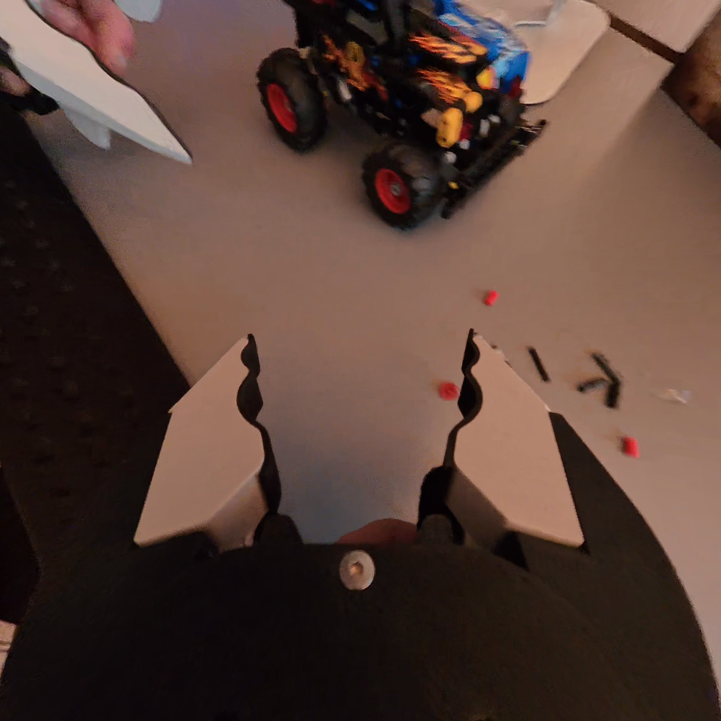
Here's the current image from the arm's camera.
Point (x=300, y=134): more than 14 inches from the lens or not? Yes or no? No.
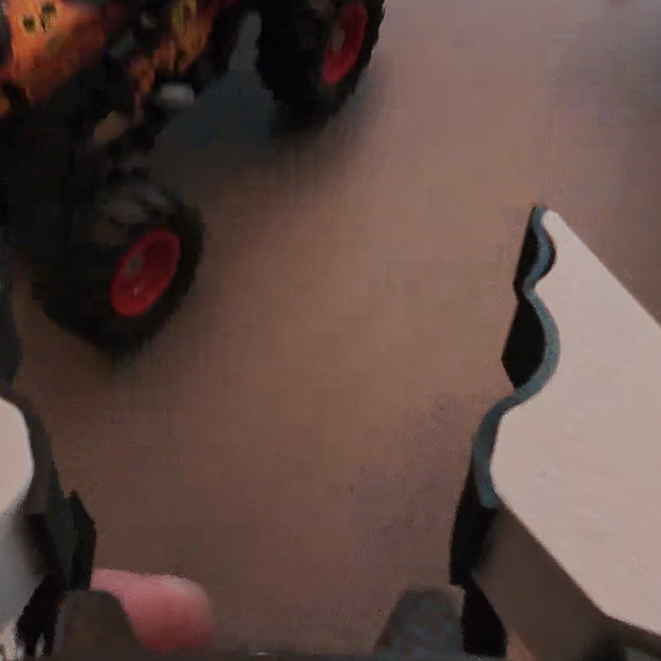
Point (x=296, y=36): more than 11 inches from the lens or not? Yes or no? No.
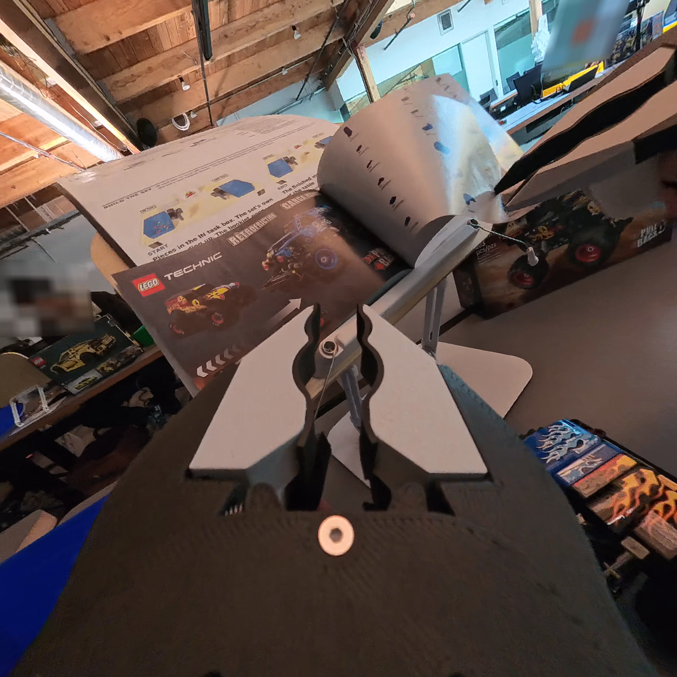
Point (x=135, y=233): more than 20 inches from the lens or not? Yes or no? No.
